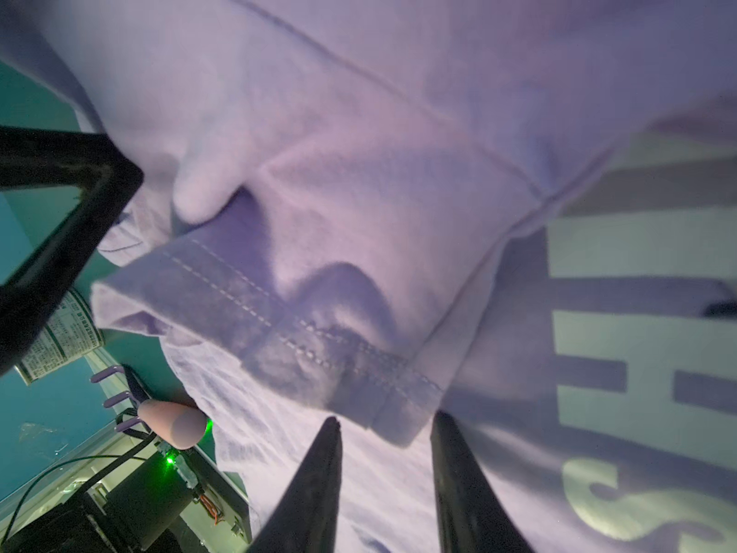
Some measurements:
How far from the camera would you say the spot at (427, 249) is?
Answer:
62 millimeters
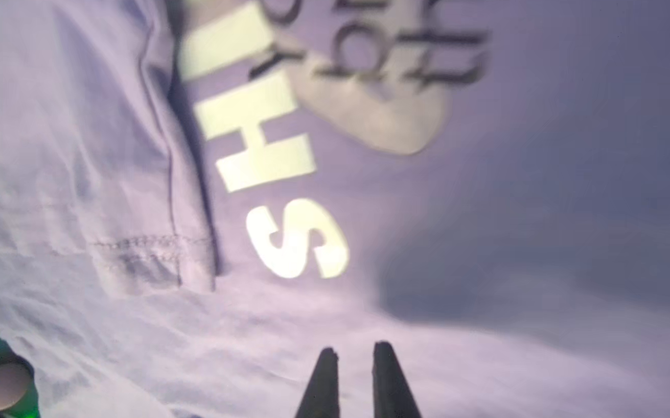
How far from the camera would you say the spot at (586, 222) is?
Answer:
75 millimeters
